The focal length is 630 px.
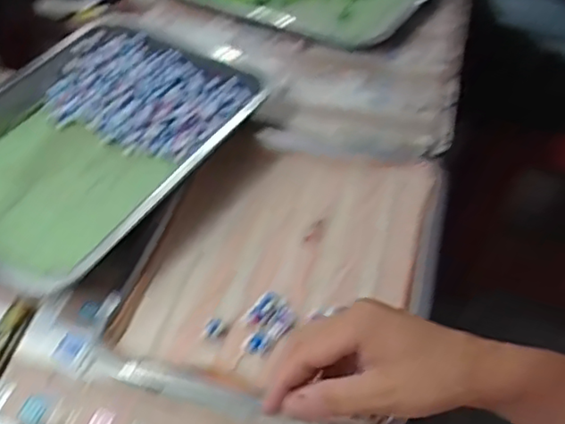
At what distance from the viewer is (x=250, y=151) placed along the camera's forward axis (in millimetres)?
657

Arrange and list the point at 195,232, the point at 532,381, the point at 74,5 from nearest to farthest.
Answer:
the point at 532,381 < the point at 195,232 < the point at 74,5

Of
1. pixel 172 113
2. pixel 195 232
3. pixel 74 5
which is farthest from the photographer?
pixel 74 5

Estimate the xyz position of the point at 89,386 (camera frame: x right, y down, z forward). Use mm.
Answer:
(-153, 139, 485)

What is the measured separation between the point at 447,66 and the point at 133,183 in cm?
36.8

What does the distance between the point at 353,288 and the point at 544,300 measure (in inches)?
40.23

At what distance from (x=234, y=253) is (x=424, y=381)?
10.59 inches

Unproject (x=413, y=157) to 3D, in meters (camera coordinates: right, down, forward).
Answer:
(0.129, -0.054, 0.637)

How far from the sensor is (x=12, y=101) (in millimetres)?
673

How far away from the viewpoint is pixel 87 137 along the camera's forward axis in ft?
2.122

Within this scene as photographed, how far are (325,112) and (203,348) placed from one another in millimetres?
296

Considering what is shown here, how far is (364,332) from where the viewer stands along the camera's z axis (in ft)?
1.203

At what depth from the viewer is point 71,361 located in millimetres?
493

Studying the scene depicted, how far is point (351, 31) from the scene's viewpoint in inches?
29.92

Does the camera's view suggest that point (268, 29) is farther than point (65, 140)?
Yes

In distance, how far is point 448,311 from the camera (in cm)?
146.8

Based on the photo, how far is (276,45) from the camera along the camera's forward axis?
741mm

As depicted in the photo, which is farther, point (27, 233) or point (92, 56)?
point (92, 56)

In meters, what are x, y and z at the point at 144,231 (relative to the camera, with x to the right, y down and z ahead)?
(-0.128, 0.018, 0.574)

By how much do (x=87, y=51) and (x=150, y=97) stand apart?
0.105 m

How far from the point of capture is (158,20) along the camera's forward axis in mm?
786

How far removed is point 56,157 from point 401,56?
39.4 cm

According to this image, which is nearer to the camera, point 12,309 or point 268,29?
point 12,309
